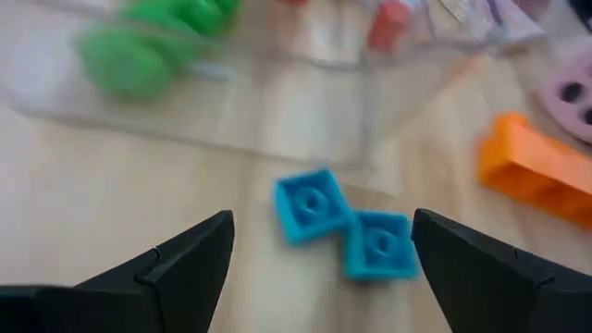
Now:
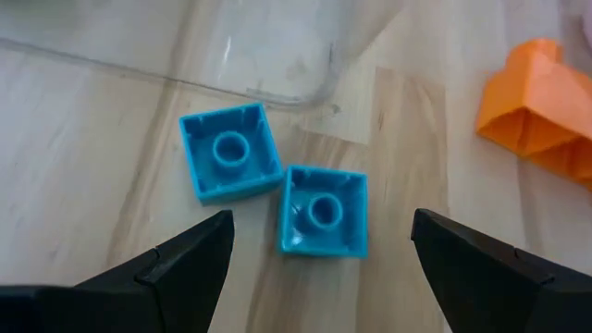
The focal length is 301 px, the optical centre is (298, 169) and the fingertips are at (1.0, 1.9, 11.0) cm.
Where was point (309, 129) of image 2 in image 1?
[357, 185]
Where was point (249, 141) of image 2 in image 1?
[324, 195]
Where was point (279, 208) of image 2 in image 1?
[346, 243]
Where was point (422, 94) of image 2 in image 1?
[433, 159]
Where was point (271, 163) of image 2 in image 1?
[337, 210]
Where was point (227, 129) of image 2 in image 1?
[308, 187]
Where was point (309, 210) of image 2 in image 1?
[372, 243]
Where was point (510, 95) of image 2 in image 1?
[498, 153]
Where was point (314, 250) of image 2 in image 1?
[375, 271]
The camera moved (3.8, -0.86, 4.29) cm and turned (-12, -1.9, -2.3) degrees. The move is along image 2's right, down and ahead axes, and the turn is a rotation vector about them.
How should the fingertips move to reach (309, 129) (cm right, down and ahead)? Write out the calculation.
In image 1: (357, 185)
Lens distortion: small
Without the rotation = (357, 185) rotated by (12, 1.9, 2.3) degrees = (369, 124)
Parallax in x = 369 − 309 = 60 px
Pixels from centre = 369 − 298 = 71 px
Depth = (focal length × move right − pixels from centre × move ahead) ÷ parallax = (301 × 3.8 − 71 × 4.29) ÷ 60 = (1143.8 − 304.59) ÷ 60 = 839.21 ÷ 60 = 14.0 cm
Right of the camera = (x − centre x) × depth ÷ focal length = (309 − 298) × 14.0 ÷ 301 = 0.5 cm
Down from the camera = (y − centre y) × depth ÷ focal length = (129 − 169) × 14.0 ÷ 301 = -1.9 cm
From the fingertips = (right, down, depth) − fingertips = (0.5, -1.9, 14.0) − (1.0, 1.9, 11.0) = (-0.5, -3.8, 3.0) cm
Between the fingers? no
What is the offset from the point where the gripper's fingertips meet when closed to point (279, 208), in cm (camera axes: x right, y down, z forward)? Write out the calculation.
In image 1: (346, 243)
Lens distortion: small
Without the rotation = (346, 243) rotated by (12, 1.9, 2.3) degrees = (353, 181)
Parallax in x = 353 − 279 = 74 px
Pixels from centre = 353 − 298 = 55 px
Depth = (focal length × move right − pixels from centre × move ahead) ÷ parallax = (301 × 3.8 − 55 × 4.29) ÷ 74 = (1143.8 − 235.95) ÷ 74 = 907.85 ÷ 74 = 12.3 cm
Right of the camera = (x − centre x) × depth ÷ focal length = (279 − 298) × 12.3 ÷ 301 = -0.8 cm
Down from the camera = (y − centre y) × depth ÷ focal length = (208 − 169) × 12.3 ÷ 301 = 1.6 cm
From the fingertips = (right, down, depth) − fingertips = (-0.8, 1.6, 12.3) − (1.0, 1.9, 11.0) = (-1.8, -0.3, 1.3) cm
Between the fingers? maybe
